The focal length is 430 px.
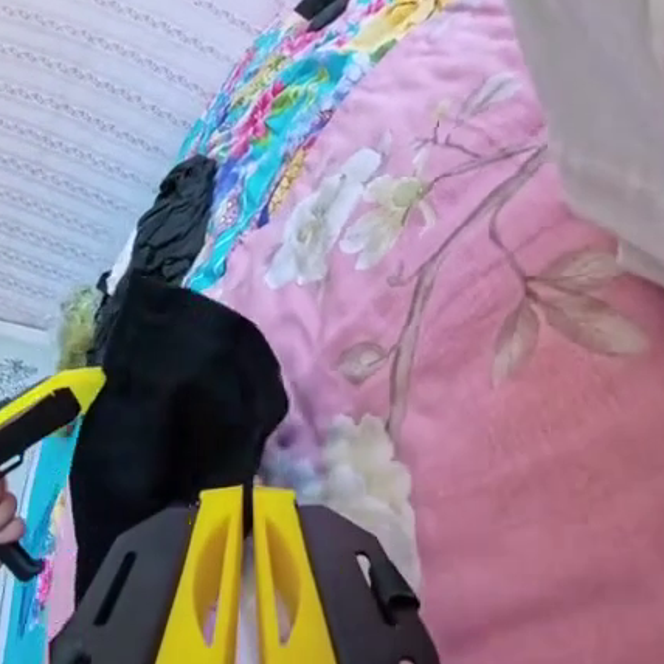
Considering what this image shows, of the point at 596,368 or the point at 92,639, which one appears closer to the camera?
the point at 92,639

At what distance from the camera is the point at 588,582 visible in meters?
0.11

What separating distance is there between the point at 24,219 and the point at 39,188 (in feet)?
0.48

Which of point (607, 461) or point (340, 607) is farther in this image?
point (607, 461)

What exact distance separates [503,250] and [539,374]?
61mm

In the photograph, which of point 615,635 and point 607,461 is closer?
point 615,635

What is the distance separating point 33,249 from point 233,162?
1291 mm

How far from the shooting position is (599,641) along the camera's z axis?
0.10m

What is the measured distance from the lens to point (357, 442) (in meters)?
0.22

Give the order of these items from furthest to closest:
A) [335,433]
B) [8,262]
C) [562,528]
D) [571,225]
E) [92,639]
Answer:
[8,262]
[335,433]
[571,225]
[562,528]
[92,639]

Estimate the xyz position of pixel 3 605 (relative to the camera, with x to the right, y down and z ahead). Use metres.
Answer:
(-0.973, 0.742, 0.854)

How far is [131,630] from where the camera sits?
5.8cm

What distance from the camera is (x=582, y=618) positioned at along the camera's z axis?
0.336 ft

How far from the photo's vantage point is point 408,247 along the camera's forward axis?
24.3cm

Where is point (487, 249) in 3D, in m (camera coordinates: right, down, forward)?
(0.070, -0.040, 0.201)

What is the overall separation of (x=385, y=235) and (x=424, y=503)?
0.15m

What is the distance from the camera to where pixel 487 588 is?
0.13 metres

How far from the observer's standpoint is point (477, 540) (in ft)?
0.47

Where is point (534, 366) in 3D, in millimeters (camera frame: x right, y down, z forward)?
(77, 9, 162)

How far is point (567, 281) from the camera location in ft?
0.54

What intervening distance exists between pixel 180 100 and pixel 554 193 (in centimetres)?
151.4

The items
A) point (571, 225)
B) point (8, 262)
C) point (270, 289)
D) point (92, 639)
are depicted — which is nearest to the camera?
point (92, 639)

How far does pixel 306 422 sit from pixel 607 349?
0.17 m
